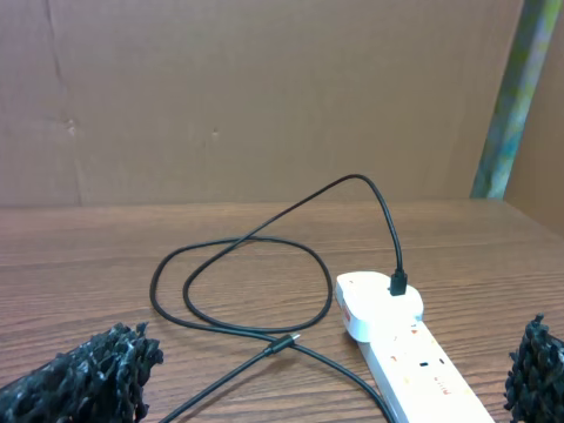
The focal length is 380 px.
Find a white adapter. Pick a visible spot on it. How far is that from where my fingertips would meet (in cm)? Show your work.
Where the fingertips would meet: at (333, 350), depth ≈ 9.5 cm
White adapter: at (427, 393), depth ≈ 28.0 cm
Ahead = object depth - fingertip depth = 28.0 - 9.5 = 18.5 cm
Right of the fingertips ≈ 6.9 cm
Down from the fingertips ≈ 10.0 cm
Straight-line distance = sqrt(ahead^2 + right^2 + down^2) = sqrt(18.5^2 + 6.9^2 + 10.0^2) = 22.1 cm
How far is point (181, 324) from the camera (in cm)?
35.4
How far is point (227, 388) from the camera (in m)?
0.299
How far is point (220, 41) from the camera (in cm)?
51.8
